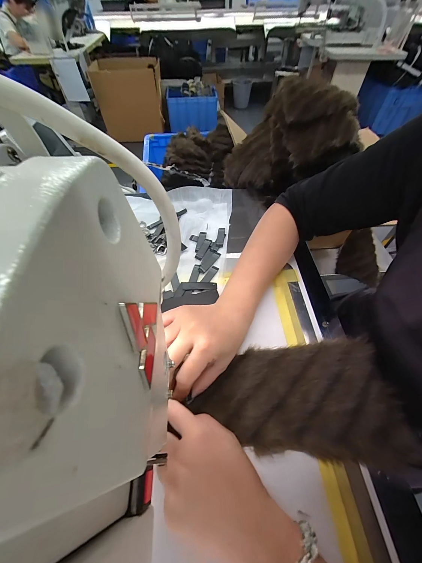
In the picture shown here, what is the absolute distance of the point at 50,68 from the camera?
5.839 feet

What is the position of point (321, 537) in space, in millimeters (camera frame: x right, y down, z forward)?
(96, 223, 202)

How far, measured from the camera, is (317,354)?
0.277m

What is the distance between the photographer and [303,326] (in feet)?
1.030

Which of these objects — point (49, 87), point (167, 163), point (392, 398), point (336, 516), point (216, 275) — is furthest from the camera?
point (49, 87)

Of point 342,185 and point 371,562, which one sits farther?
point 342,185

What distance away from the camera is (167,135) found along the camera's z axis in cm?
86.2

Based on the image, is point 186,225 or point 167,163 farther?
point 167,163

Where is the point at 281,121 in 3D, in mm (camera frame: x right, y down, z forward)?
(142, -324, 470)

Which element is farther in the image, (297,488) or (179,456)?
(297,488)

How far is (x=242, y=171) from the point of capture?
519mm

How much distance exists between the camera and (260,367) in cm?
27.0

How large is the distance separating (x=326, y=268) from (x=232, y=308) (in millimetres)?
589

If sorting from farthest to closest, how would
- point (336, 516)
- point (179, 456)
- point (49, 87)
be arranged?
point (49, 87), point (336, 516), point (179, 456)

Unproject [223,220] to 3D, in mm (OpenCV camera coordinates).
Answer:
(24, -116, 436)

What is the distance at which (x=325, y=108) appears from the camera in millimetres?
429

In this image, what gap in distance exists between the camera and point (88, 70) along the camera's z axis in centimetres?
193.0

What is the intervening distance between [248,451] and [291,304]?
7.44 inches

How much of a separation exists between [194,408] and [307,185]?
1.042ft

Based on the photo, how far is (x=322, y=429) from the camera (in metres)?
0.233

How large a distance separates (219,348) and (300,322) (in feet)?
0.474

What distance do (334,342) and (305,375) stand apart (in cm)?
6.2

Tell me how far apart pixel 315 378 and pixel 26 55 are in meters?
2.754
